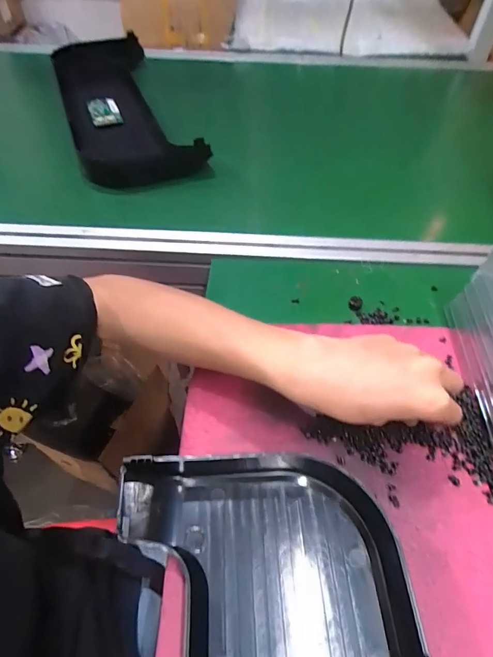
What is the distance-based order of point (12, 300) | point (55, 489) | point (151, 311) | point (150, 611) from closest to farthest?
point (12, 300) < point (151, 311) < point (150, 611) < point (55, 489)

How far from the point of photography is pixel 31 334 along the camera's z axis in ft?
0.980

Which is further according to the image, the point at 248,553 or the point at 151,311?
the point at 151,311

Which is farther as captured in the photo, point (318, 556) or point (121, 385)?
point (121, 385)

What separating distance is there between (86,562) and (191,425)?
204 mm

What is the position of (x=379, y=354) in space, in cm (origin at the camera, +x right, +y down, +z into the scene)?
(9.6, 1.9, 28.6)

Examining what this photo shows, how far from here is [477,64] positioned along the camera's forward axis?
0.864 meters

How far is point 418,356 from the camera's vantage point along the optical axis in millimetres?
285

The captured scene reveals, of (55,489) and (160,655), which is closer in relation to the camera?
(160,655)

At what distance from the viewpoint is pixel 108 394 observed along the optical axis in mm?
1078

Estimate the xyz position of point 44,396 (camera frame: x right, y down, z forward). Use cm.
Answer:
(-16.7, 5.6, 32.8)

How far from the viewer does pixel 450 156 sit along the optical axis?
1087 mm

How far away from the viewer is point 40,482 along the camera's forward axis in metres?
1.007

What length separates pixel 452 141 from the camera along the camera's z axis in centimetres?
104.4

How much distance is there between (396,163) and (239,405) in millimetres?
1111

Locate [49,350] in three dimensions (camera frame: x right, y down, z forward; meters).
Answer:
(-0.154, 0.018, 0.310)

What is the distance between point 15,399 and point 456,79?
1054 mm

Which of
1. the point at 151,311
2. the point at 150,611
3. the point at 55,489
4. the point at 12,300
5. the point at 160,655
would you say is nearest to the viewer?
the point at 160,655

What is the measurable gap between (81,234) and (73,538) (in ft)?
1.195

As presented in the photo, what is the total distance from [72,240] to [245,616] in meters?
0.451

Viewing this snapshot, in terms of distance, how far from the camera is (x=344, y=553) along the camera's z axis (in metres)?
0.288

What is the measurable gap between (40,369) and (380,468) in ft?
0.936

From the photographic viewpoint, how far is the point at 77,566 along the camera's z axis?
0.396 metres
